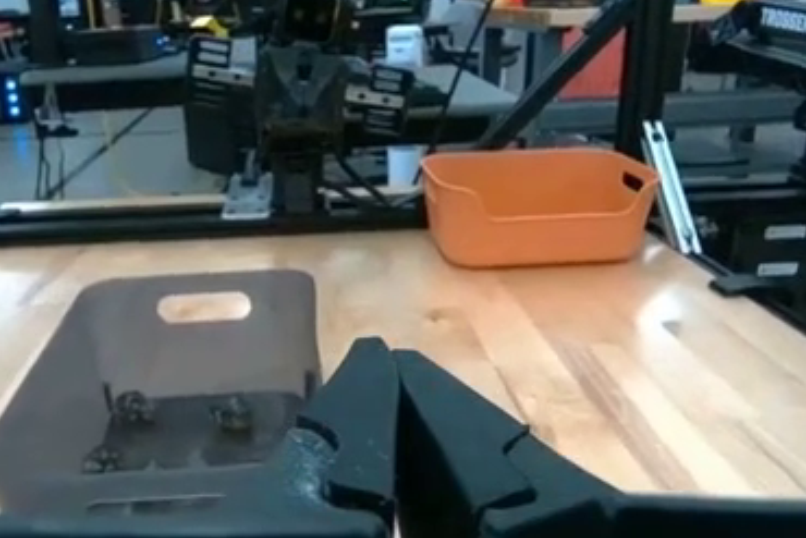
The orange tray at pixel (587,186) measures 0.20 metres across.
